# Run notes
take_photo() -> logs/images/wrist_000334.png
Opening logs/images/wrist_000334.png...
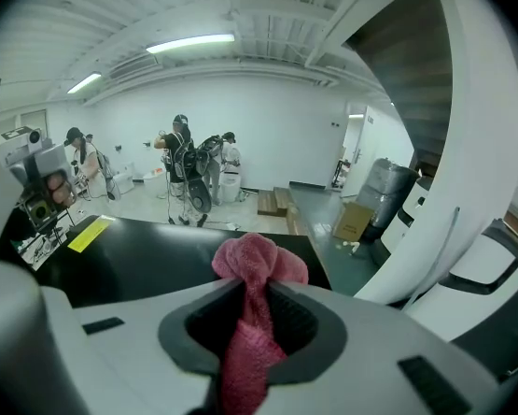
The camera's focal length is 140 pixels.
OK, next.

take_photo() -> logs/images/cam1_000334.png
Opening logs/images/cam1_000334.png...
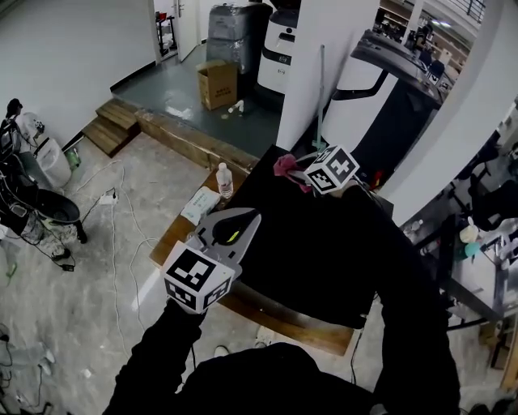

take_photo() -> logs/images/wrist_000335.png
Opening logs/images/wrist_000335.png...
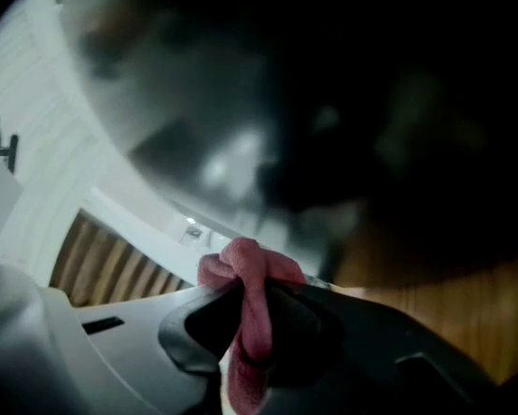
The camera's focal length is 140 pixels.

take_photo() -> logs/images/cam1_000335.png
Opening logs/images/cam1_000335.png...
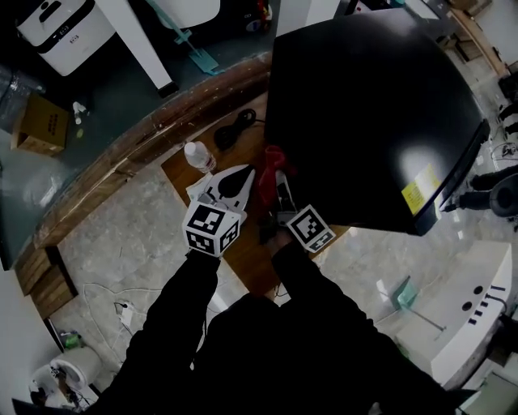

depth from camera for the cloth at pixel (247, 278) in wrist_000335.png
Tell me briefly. Depth: 0.10 m.
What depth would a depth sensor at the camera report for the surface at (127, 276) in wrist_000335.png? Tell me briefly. 1.37 m.
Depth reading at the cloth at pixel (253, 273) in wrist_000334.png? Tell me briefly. Looks like 0.10 m.
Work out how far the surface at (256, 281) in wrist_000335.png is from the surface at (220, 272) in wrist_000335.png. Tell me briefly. That's roughly 0.03 m.
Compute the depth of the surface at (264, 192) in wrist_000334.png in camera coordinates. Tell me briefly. It's 3.29 m away.
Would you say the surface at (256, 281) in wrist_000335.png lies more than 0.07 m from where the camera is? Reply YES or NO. YES
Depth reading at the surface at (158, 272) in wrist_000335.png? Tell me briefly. Somewhere near 1.81 m.
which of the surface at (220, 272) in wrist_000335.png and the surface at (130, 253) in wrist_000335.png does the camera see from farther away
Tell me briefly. the surface at (130, 253) in wrist_000335.png
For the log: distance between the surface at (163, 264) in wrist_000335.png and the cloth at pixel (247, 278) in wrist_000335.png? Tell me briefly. approx 1.04 m
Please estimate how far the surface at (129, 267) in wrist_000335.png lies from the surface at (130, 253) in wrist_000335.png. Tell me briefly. Around 0.20 m.
